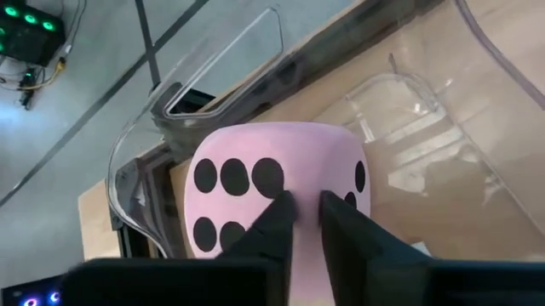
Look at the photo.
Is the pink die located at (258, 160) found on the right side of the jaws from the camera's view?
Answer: no
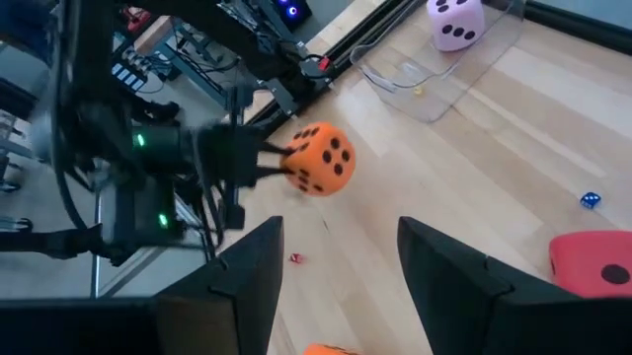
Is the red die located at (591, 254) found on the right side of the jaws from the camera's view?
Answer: yes
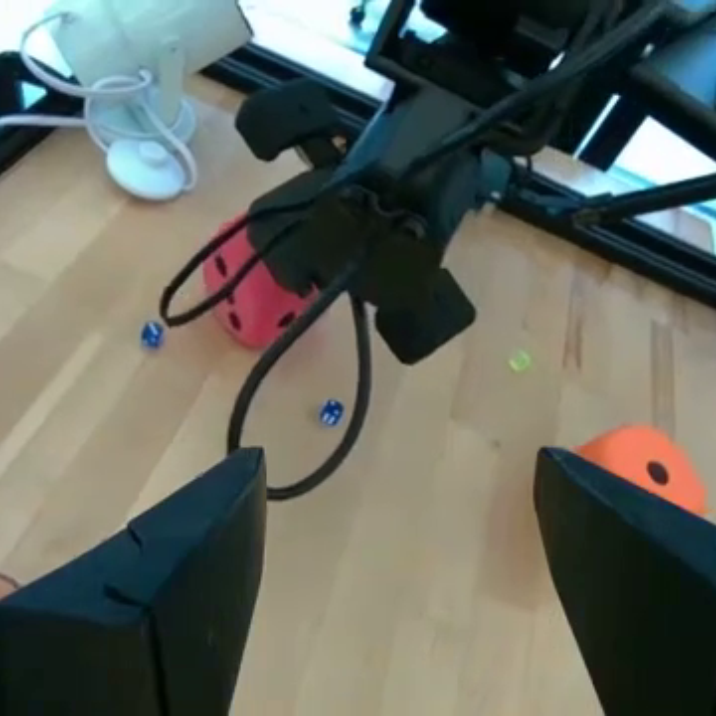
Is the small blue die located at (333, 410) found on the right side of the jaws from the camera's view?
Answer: no
